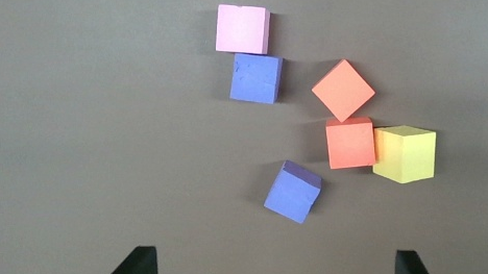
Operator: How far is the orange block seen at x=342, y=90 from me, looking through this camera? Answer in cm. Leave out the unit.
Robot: 53.3
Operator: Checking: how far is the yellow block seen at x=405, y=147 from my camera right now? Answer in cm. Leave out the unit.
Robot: 52.2
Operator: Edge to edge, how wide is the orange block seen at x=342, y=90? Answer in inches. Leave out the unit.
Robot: 2.3
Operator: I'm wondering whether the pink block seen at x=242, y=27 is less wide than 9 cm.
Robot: yes
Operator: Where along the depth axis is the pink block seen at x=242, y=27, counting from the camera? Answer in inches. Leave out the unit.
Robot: 20.8
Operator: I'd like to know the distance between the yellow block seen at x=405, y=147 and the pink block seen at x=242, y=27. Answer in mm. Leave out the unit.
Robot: 263
